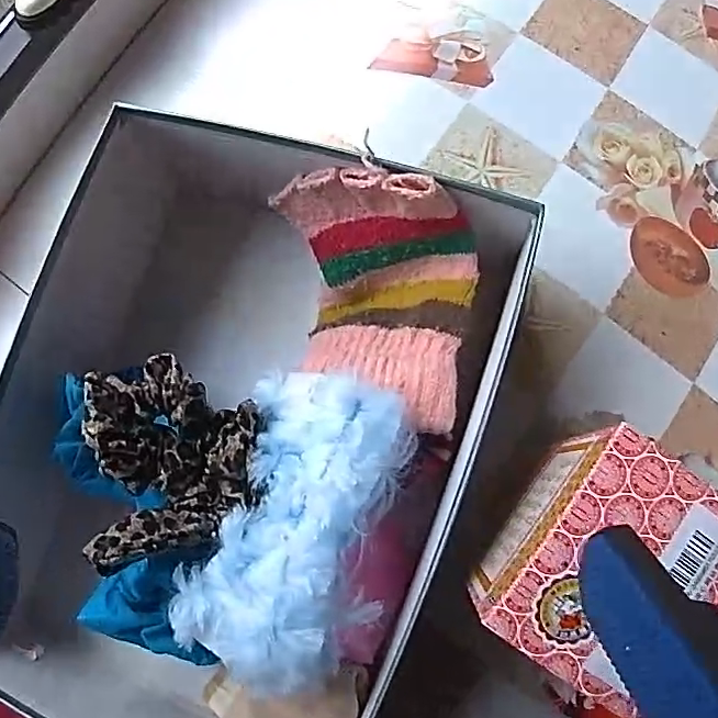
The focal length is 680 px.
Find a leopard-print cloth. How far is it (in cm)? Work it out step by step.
Pixel: (156, 432)
Edge pixels: (169, 353), (172, 547)
Apparent size = √((172 − 169)² + (547 − 353)²) = 194 px
Physical size ≈ 8.3 cm
Depth = focal length × physical size / apparent size = 680 × 8.3 / 194 = 29.1 cm
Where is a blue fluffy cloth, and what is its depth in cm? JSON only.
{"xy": [266, 605], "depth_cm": 23.7}
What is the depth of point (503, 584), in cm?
19.4
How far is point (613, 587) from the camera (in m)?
0.09
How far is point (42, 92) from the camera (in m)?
0.98
